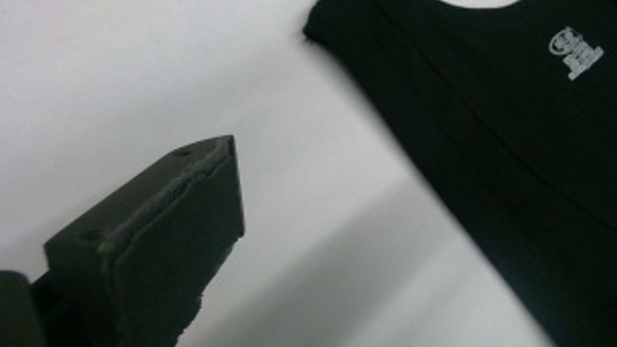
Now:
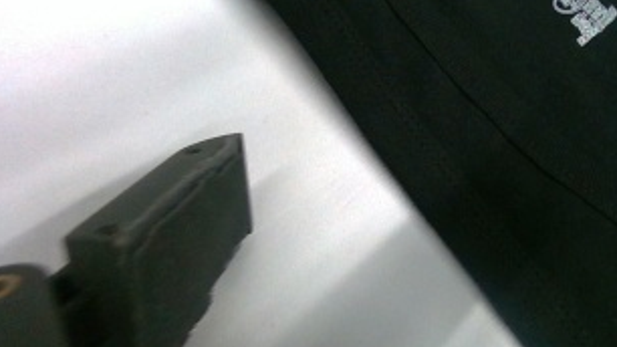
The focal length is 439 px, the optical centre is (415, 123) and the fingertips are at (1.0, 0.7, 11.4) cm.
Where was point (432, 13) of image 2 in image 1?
[453, 58]
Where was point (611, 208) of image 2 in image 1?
[590, 204]
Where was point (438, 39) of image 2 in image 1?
[458, 77]
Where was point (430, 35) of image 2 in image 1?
[452, 75]
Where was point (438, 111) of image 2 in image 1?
[457, 131]
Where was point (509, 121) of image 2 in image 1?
[511, 139]
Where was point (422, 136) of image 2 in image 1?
[445, 149]
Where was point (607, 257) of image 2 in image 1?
[585, 239]
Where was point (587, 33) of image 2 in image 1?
[577, 70]
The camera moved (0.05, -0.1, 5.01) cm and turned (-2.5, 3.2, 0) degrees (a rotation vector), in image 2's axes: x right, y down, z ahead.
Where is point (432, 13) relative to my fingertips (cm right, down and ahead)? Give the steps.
Match in image 1: (453, 58)
Lens distortion: small
Without the rotation = (453, 58) rotated by (2.5, -3.2, 0) degrees = (429, 39)
Parallax in y = 39 - 13 = 26 px
Pixels from centre = 39 - 123 = -84 px
Depth = (focal length × move down - pixels from centre × move ahead) / parallax = (439 × (-0.1) - (-84) × 5.01) / 26 = (-43.9 - (-420.84)) / 26 = 376.94 / 26 = 14.5 cm
Right of the camera = (x - centre x) × depth / focal length = (432 - 415) × 14.5 / 439 = 0.6 cm
Down from the camera = (y - centre y) × depth / focal length = (13 - 123) × 14.5 / 439 = -3.6 cm
Offset = (right, down, depth) - fingertips = (0.6, -3.6, 14.5) - (1.0, 0.7, 11.4) = (-0.4, -4.3, 3.1) cm
Is that point where the fingertips would close? no
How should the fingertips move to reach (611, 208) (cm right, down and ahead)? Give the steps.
Match in image 1: (590, 204)
Lens distortion: small
Without the rotation = (590, 204) rotated by (2.5, -3.2, 0) degrees = (561, 183)
Parallax in x = 561 - 611 = -50 px
Pixels from centre = 561 - 415 = 146 px
Depth = (focal length × move right - pixels from centre × move ahead) / parallax = (439 × 0.05 - 146 × 5.01) / (-50) = (21.95 - 731.46) / (-50) = -709.51 / (-50) = 14.2 cm
Right of the camera = (x - centre x) × depth / focal length = (611 - 415) × 14.2 / 439 = 6.3 cm
Down from the camera = (y - centre y) × depth / focal length = (208 - 123) × 14.2 / 439 = 2.7 cm
Offset = (right, down, depth) - fingertips = (6.3, 2.7, 14.2) - (1.0, 0.7, 11.4) = (5.3, 2.0, 2.8) cm
Is that point where the fingertips would close? no
